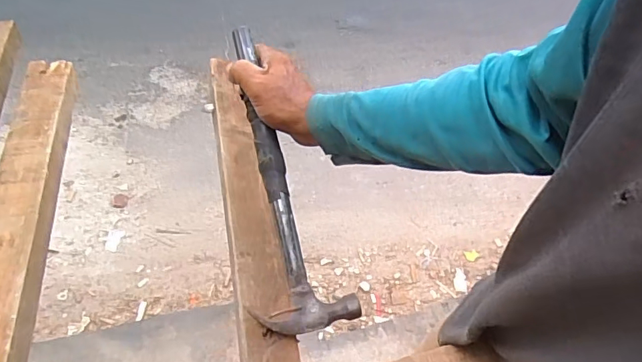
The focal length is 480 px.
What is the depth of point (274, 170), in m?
0.496
